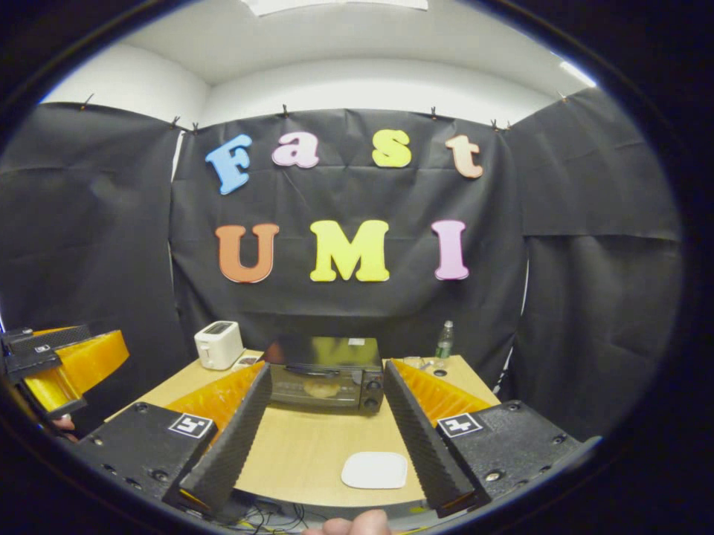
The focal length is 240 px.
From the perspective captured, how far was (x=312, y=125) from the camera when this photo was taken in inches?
41.98

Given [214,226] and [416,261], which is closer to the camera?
[214,226]

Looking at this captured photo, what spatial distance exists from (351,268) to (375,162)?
626 millimetres

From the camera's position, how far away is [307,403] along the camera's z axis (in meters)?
0.573

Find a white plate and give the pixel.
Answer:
(373, 469)

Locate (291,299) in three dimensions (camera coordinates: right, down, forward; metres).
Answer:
(-0.301, 0.166, 1.068)

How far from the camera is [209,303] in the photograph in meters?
0.907

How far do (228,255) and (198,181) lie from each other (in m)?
0.446

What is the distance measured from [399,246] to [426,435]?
1.080 m

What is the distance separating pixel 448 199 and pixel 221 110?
1360 mm

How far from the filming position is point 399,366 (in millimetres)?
130

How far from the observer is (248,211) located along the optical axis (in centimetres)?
99.9

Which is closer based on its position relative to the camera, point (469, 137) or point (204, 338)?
point (204, 338)

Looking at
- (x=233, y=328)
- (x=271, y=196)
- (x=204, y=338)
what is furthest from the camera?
(x=271, y=196)

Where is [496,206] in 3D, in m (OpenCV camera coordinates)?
(0.793, -0.385, 1.133)

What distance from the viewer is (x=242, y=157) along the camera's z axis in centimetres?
96.5

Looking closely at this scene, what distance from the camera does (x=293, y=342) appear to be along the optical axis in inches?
28.15

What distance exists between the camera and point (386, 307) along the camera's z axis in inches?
43.12
